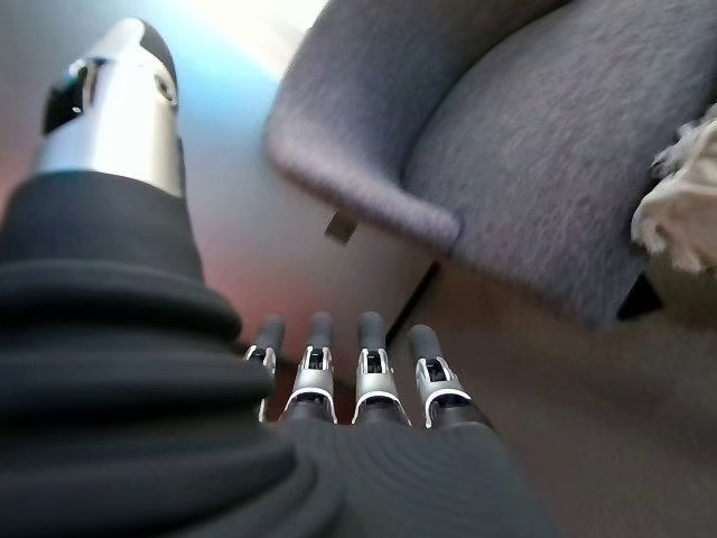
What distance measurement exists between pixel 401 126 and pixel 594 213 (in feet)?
1.84

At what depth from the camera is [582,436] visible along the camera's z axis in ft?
2.11

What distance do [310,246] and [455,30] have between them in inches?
26.85

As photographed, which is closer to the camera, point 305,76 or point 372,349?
point 372,349

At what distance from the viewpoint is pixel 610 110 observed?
0.43 meters

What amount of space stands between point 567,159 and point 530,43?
358mm

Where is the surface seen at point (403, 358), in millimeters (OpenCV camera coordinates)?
(266, 301, 1185)

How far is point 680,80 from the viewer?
1.254 feet

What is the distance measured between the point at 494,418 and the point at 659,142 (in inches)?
25.84

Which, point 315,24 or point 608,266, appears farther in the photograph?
point 315,24

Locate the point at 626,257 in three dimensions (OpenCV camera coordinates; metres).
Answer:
(0.368, -0.020, 0.408)

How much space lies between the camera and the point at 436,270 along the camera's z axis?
123.3 cm

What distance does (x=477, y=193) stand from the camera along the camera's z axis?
573mm

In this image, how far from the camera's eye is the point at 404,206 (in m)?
0.60

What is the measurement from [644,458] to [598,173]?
19.59 inches

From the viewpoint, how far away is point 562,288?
431mm

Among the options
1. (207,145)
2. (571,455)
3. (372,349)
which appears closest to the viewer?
(372,349)

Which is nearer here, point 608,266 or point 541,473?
point 608,266

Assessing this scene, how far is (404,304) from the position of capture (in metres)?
1.27

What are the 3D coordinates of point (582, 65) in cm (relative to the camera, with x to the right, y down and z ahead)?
(38.5, -31.7, 49.9)

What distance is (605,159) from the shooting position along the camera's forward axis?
41.5 cm

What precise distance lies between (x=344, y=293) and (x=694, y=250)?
0.91 metres

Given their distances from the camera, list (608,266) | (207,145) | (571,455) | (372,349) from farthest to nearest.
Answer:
1. (207,145)
2. (571,455)
3. (608,266)
4. (372,349)
